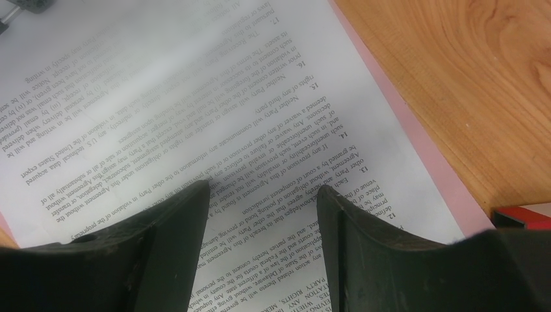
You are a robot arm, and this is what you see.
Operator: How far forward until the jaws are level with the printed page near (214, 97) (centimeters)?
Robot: 3.6
